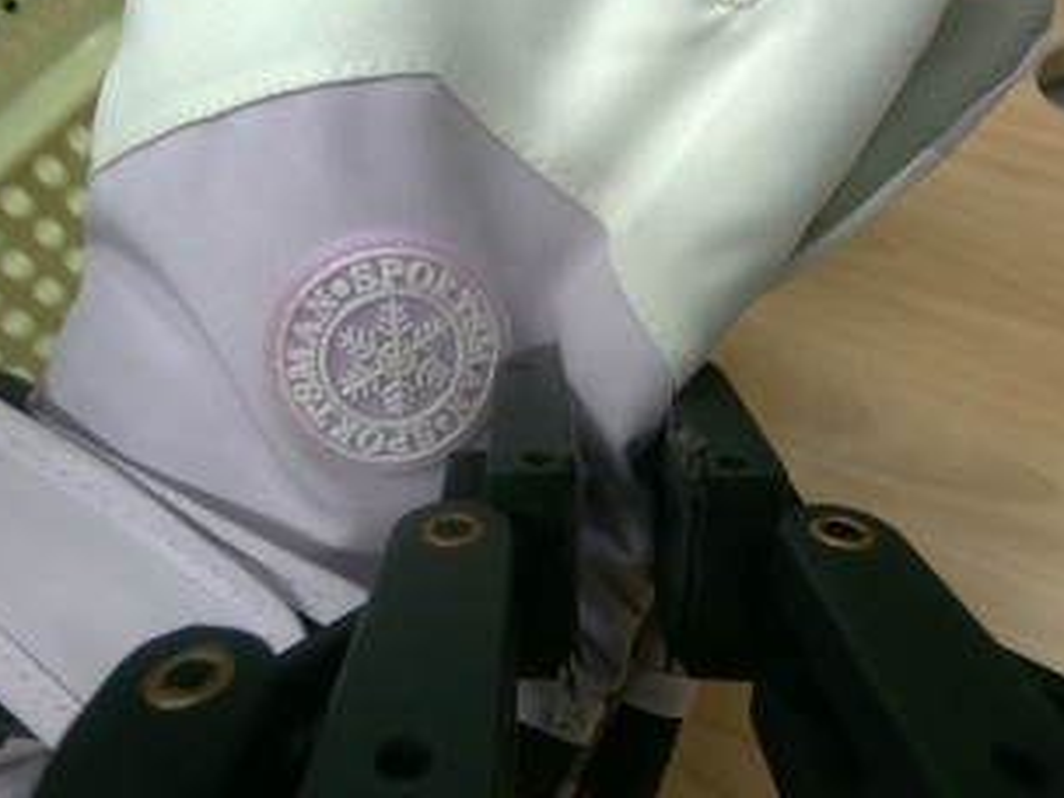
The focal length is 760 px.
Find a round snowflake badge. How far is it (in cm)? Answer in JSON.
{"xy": [386, 351], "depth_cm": 9.0}
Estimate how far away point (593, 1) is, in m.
0.085
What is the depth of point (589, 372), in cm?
9.3
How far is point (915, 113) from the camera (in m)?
0.098
